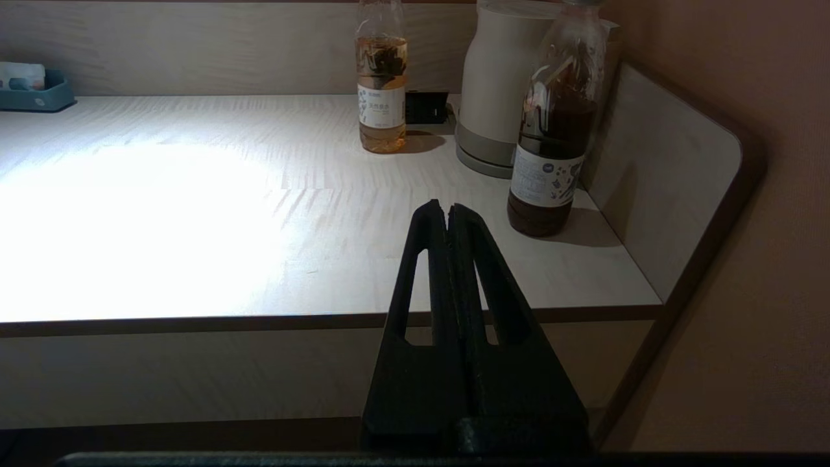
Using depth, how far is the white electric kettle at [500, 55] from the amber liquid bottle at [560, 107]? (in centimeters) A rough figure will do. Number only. 14
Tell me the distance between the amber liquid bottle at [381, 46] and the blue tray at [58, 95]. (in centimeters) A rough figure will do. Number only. 57
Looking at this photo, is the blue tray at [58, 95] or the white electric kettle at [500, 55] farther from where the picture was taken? blue tray
